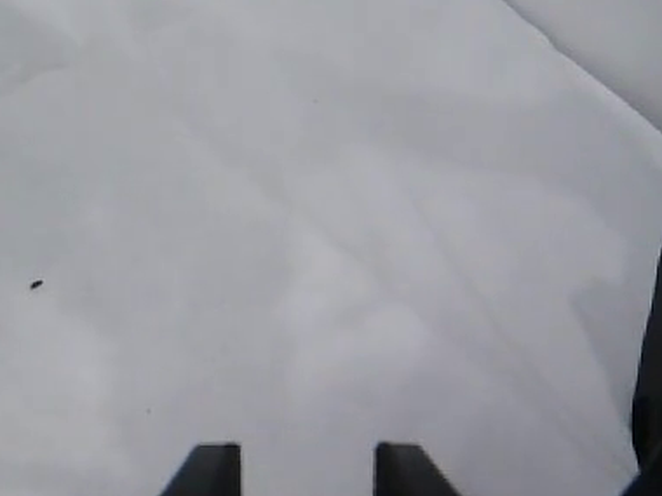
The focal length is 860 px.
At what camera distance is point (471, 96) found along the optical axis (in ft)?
1.642

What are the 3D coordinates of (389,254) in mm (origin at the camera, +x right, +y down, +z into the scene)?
(25, 3, 374)

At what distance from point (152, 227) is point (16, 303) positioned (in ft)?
0.205

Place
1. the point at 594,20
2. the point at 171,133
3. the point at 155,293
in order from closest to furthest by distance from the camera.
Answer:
the point at 155,293
the point at 171,133
the point at 594,20

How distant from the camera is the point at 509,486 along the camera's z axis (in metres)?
0.334

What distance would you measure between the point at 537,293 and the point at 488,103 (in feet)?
0.445

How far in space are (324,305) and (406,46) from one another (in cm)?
21.2

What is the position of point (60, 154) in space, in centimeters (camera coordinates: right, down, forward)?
(-9.6, -3.3, 30.3)

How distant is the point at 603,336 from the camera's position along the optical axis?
0.432 meters

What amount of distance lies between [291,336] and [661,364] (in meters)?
0.225

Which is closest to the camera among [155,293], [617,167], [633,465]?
[155,293]

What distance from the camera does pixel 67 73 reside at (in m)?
0.328

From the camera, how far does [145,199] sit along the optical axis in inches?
12.34

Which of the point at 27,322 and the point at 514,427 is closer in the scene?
the point at 27,322

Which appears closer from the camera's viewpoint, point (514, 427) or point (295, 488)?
point (295, 488)

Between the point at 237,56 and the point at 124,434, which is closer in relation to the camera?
the point at 124,434

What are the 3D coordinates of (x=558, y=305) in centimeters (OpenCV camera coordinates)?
(11.1, 2.8, 42.6)

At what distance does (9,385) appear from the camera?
243mm

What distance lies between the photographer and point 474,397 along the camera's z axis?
13.86 inches

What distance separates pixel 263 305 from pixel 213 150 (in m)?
0.073

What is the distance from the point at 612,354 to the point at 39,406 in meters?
0.288

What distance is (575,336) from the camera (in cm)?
41.9

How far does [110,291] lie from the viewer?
281 millimetres
